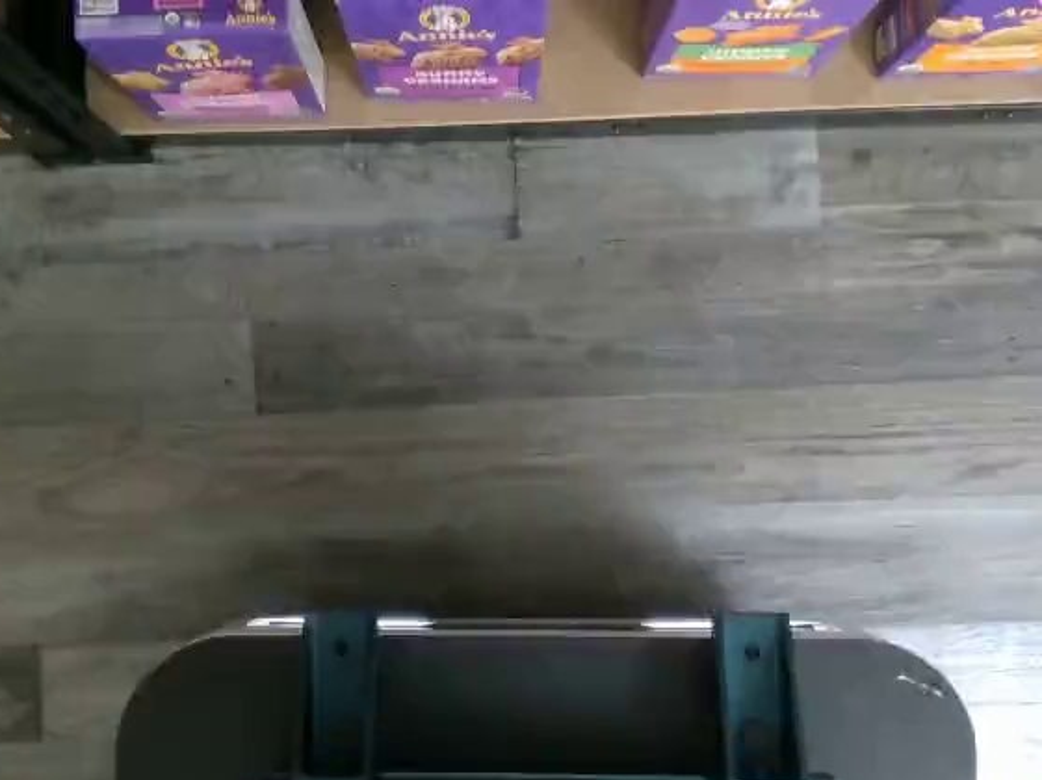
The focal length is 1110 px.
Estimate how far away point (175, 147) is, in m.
1.001
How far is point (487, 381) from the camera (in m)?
0.989
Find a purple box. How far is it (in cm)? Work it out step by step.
Pixel: (416, 47)
Opposite edges: (353, 50), (543, 50)
Apparent size = 543 - 353 = 190 px
Actual size ≈ 13.6 cm
Depth = focal length · actual size / apparent size = 1110 · 13.6 / 190 = 79.5 cm
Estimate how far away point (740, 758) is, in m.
0.625
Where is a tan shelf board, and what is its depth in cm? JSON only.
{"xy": [593, 82], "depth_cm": 92.1}
